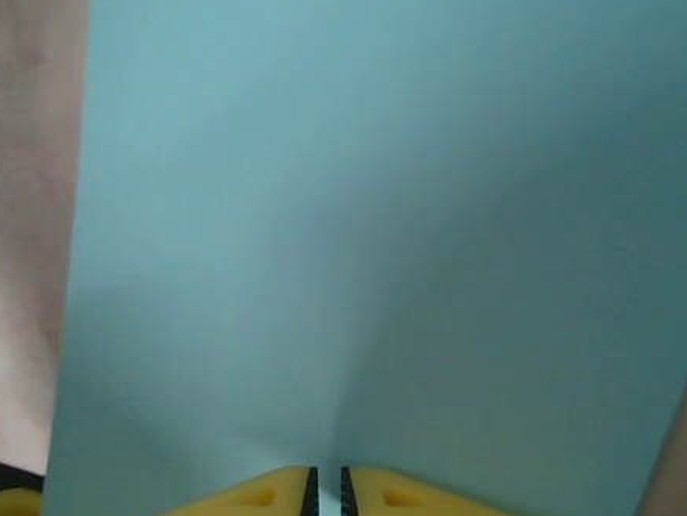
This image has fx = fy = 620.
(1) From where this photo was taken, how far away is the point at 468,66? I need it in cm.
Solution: 7 centimeters, roughly.
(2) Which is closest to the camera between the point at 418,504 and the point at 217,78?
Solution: Looks like the point at 418,504.
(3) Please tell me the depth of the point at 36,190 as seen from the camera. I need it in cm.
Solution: It's 16 centimeters away.
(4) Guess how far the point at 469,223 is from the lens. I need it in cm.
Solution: 7 centimeters from the camera.
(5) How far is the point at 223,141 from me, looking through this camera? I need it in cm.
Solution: That's 10 centimeters.
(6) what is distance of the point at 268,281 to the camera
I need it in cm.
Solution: It's roughly 10 centimeters from the lens.
